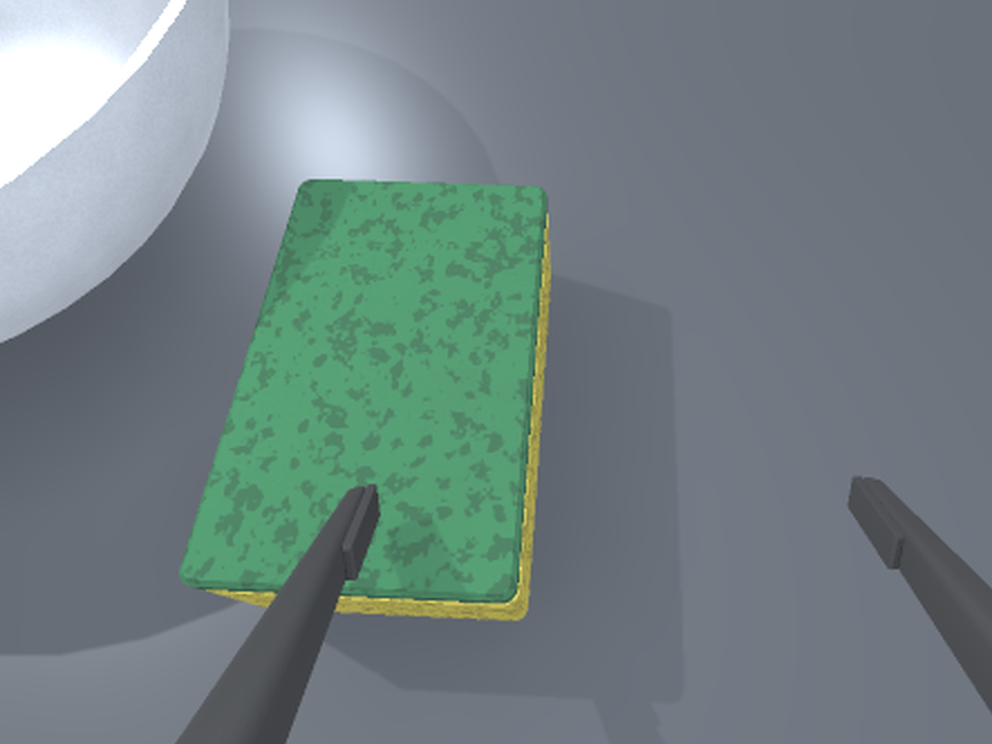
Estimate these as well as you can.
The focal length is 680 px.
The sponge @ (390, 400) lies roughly 4.7cm from the fingertips.
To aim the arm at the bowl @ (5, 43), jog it 18.6cm left and 7.3cm up.
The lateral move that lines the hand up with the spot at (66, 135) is 9.5cm left.
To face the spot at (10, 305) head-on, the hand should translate 11.8cm left and 2.3cm up.
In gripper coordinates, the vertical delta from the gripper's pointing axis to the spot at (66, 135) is 5.7cm up.
